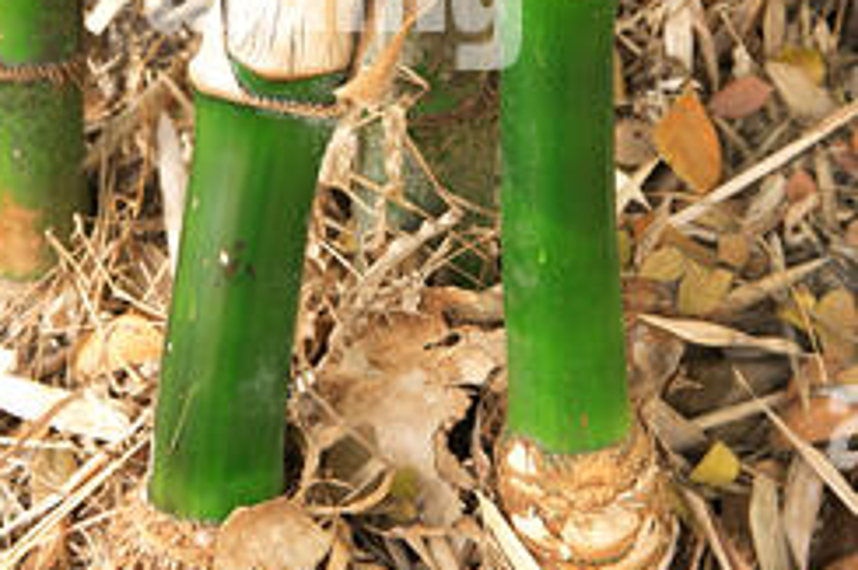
Need the closer of the dry fallen leaf near <691, 145> and the bamboo node near <590, 515> to the camera.
=> The bamboo node is nearer the lens.
0.07 m: is the dry fallen leaf near <691, 145> wider than that? (yes/no)
=> No.
